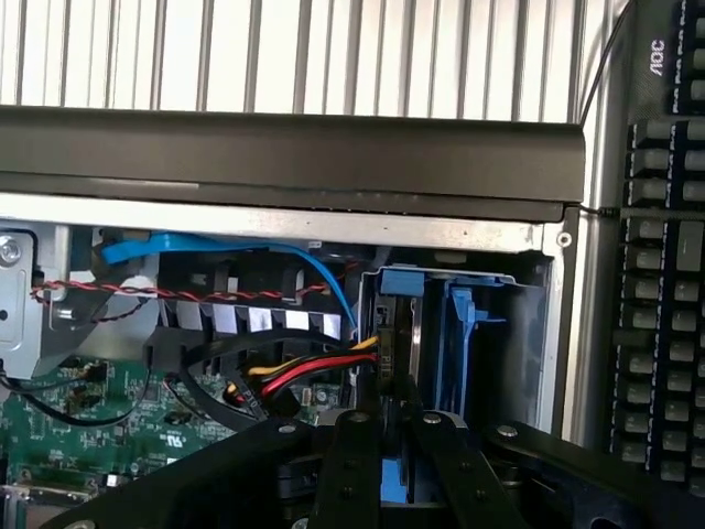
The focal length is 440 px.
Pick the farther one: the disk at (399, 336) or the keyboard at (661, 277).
the keyboard
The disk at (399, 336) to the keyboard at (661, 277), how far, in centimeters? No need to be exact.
roughly 21 centimeters
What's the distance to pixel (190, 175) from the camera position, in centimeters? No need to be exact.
roughly 16 centimeters
